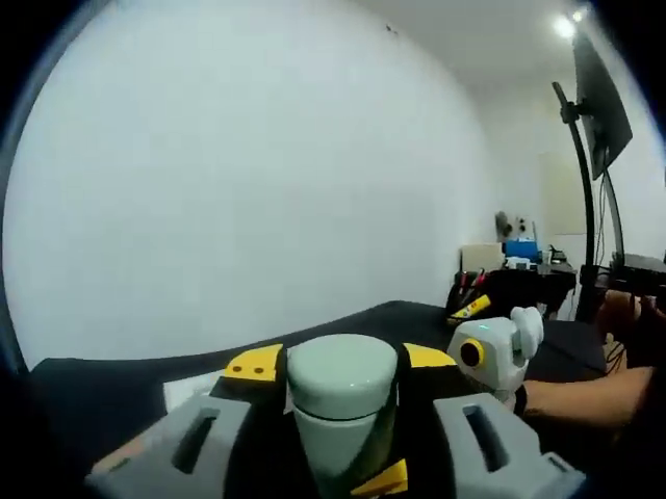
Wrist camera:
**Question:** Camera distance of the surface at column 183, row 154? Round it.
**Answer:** Approx. 0.38 meters.

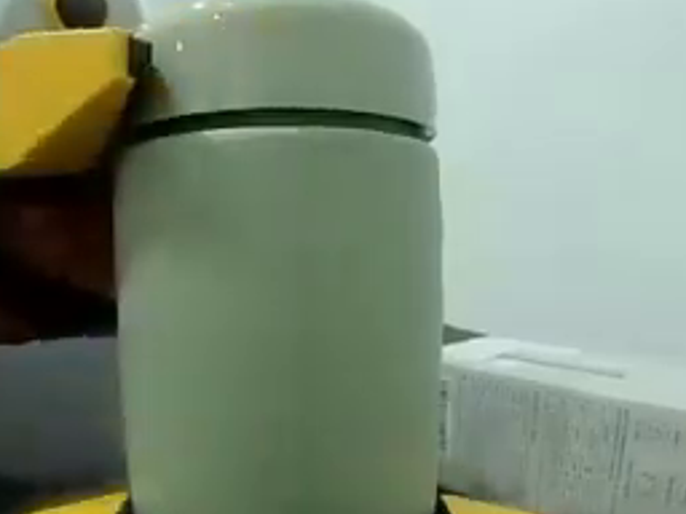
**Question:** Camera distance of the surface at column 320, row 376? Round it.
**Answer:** Approx. 0.08 meters.

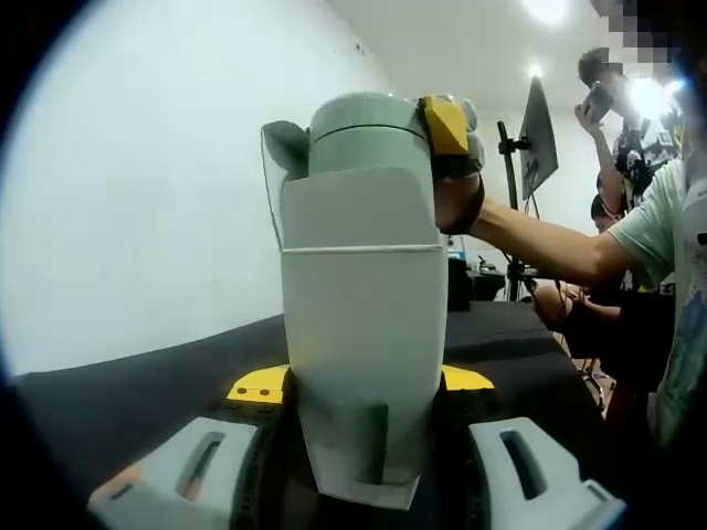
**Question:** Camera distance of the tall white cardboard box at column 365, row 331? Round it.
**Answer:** Approx. 0.08 meters.

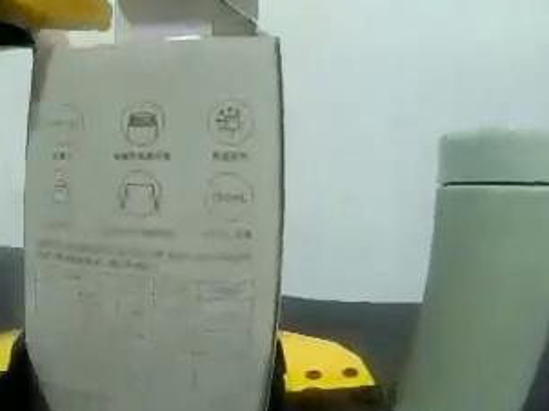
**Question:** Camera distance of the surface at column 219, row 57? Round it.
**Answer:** Approx. 0.08 meters.

